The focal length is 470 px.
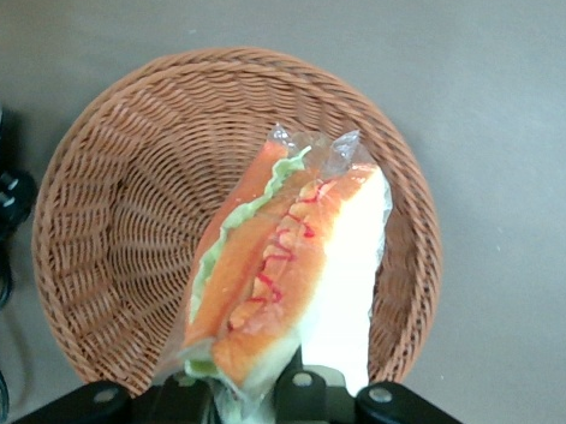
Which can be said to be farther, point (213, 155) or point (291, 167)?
point (213, 155)

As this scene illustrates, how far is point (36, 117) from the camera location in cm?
38.7

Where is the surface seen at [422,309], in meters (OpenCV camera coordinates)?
(0.094, 0.065, 0.314)

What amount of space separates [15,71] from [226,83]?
0.635 feet

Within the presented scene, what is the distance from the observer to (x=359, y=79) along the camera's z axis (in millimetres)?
351

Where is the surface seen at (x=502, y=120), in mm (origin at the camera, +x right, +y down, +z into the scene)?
(165, -69, 342)

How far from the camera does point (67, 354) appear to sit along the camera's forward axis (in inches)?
13.99

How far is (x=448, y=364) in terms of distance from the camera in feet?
1.229

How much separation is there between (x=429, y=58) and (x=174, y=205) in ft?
0.740

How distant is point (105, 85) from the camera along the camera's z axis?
37.7 cm

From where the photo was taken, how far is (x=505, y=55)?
335 millimetres

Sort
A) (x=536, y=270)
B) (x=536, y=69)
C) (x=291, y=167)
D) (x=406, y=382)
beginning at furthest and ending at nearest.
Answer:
(x=406, y=382) > (x=536, y=270) > (x=536, y=69) > (x=291, y=167)

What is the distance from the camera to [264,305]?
12.6 cm

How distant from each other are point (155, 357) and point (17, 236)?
0.160m

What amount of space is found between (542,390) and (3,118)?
1.618ft

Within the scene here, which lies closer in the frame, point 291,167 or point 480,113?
point 291,167

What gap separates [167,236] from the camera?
1.225 feet

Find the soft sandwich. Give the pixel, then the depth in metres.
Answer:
[278, 274], 0.133 metres
